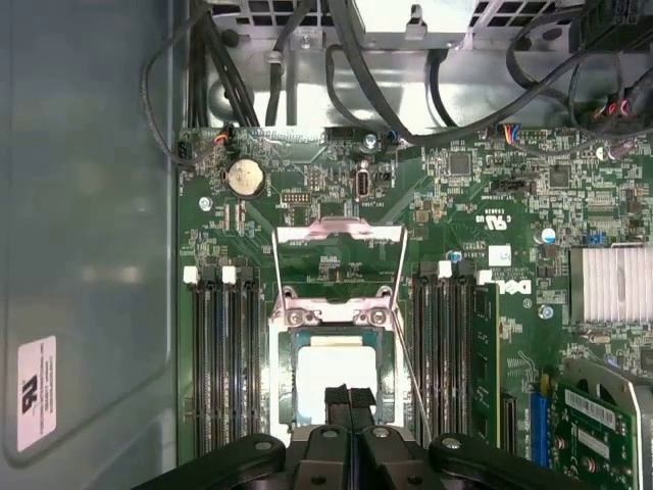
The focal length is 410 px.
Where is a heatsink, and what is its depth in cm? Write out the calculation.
Position in the image: (610, 278)
Opposite edges: (611, 248), (611, 321)
Span in the image = 321 − 248 = 73 px
Actual span ≈ 4.1 cm
Depth = focal length × actual span / span in the image = 410 × 4.1 / 73 = 23.0 cm
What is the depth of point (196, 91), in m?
0.250
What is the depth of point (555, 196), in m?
0.236
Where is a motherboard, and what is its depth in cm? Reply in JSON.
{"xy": [330, 240], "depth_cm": 23.3}
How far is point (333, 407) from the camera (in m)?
0.139
